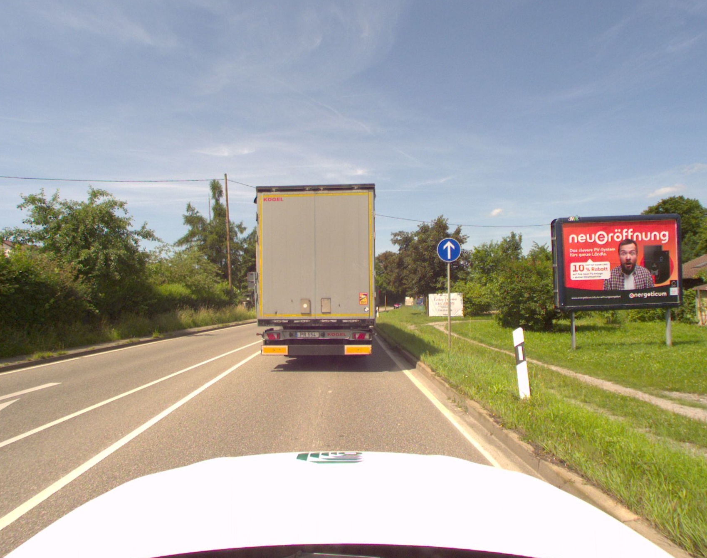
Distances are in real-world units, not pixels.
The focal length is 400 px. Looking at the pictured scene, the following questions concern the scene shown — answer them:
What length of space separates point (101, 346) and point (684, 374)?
15.7 m

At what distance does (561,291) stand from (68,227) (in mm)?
17646

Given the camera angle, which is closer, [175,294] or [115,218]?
[115,218]

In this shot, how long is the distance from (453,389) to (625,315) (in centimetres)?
2389

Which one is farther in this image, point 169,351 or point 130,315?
point 130,315

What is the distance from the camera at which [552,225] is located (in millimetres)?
13204

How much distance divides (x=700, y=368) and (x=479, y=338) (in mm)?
8228

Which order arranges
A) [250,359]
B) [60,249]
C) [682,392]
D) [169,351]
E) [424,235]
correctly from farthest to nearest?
[424,235] → [60,249] → [169,351] → [250,359] → [682,392]

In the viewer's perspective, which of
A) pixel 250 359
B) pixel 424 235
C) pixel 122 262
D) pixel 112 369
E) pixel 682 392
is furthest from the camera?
pixel 424 235

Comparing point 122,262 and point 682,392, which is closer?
point 682,392

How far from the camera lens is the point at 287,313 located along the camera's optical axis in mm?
8637

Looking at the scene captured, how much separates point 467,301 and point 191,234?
25738 mm

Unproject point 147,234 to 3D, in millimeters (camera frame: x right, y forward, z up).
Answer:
(-9011, 16915, 1891)

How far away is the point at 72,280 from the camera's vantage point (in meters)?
13.0

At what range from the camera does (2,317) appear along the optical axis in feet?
34.6

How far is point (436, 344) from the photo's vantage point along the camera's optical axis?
38.7ft

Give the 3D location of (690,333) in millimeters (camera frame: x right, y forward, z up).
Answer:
(12496, 16039, -2034)

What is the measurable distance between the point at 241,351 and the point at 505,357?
299 inches

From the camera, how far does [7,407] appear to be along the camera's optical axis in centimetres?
556

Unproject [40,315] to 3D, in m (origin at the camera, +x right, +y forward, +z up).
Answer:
(-9.79, 11.79, -1.11)

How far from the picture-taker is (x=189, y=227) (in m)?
39.3

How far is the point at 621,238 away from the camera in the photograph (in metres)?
13.1

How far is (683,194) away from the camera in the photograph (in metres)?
50.8
